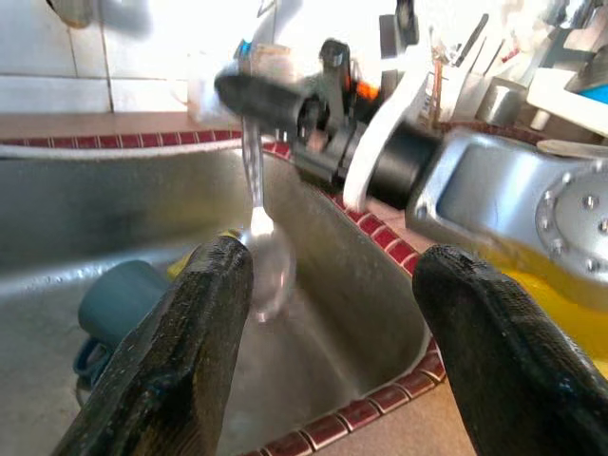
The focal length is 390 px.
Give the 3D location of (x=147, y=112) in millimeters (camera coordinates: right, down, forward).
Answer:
(-186, -134, 443)

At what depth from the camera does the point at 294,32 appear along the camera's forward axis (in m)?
0.484

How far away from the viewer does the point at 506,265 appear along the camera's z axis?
6.44 inches

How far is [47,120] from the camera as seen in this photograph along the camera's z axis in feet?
1.254

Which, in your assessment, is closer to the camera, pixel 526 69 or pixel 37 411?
pixel 37 411

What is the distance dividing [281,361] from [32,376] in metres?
0.219

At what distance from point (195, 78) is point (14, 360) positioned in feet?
1.044

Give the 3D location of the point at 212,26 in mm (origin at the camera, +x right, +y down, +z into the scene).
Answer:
(-108, -230, 432)

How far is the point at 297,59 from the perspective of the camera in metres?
0.395

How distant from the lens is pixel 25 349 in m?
0.346

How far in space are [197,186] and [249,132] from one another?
0.741 ft

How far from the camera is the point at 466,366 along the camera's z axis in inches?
3.03

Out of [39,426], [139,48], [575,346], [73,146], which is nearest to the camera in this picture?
[575,346]

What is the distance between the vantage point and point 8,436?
11.43 inches

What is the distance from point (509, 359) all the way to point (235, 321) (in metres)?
0.055

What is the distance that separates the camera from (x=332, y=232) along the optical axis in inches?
14.80

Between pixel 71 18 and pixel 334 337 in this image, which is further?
pixel 334 337
